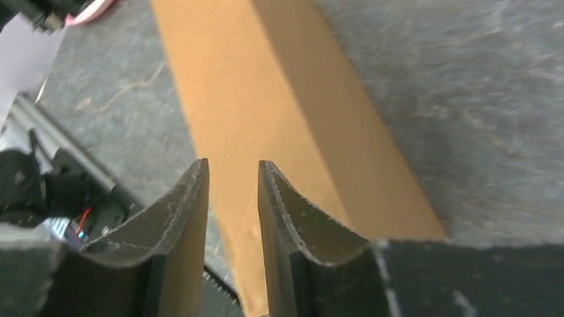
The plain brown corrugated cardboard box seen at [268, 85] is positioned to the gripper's right.
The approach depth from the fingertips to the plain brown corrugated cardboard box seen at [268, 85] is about 0.07 meters.
